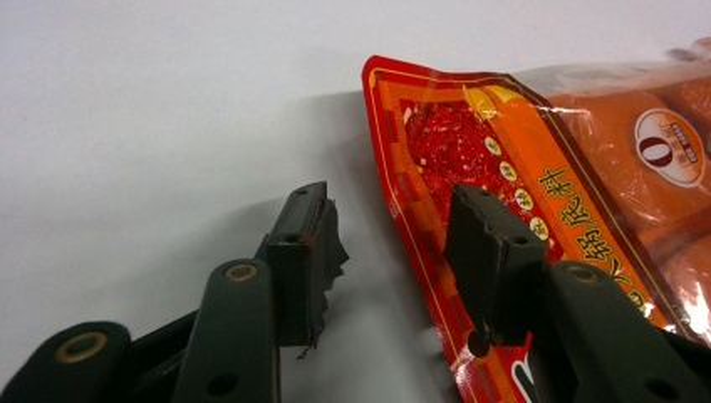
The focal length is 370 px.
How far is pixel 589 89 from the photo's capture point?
159mm

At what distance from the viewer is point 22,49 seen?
119 mm

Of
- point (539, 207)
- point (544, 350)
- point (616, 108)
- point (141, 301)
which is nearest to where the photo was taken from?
point (544, 350)

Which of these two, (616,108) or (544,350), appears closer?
(544,350)

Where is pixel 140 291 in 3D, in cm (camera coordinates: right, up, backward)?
(-6.0, -2.5, -10.1)

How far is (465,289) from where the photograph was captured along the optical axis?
3.37 inches

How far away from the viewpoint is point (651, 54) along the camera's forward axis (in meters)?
0.208

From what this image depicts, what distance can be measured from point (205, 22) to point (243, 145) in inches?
2.21

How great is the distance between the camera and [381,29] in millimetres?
162

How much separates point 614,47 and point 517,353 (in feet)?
0.624

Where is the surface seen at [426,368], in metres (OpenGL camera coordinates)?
(0.022, -0.052, -0.113)

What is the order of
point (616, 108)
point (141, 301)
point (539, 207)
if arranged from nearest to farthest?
point (141, 301), point (539, 207), point (616, 108)

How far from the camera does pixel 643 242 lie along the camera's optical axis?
13.6 cm

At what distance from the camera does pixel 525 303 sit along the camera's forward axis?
7.2 centimetres

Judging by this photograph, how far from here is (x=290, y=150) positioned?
129 millimetres

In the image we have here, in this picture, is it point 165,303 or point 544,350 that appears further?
point 165,303

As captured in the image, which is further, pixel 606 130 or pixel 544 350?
pixel 606 130

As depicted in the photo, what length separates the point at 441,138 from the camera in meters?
0.128

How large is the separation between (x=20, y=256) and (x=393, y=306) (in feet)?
0.349

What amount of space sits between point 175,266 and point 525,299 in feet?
0.305

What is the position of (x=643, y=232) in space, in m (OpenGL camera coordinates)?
(0.110, -0.012, -0.138)

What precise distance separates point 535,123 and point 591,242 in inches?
1.94
